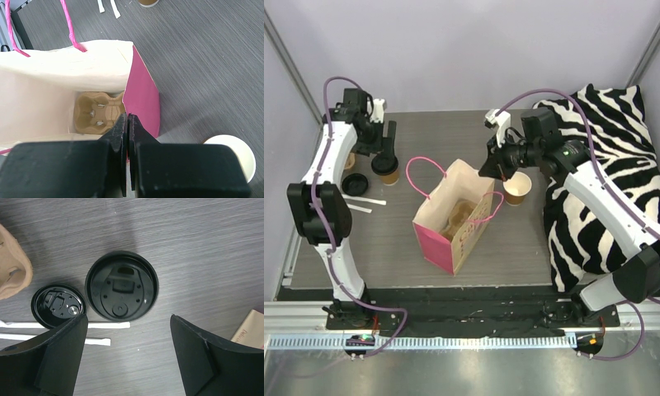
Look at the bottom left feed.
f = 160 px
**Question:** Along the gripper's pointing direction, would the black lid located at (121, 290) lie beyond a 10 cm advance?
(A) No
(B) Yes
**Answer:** (A)

